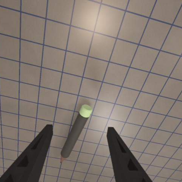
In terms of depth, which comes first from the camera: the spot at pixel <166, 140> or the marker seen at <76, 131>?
the marker seen at <76, 131>

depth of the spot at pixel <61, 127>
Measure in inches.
5.7 inches

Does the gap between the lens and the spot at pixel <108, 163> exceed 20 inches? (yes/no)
no

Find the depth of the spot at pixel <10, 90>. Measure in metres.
0.122 metres

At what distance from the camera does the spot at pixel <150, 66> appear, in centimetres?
11.9 centimetres

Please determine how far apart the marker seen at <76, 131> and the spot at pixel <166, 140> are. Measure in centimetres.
12.5 centimetres

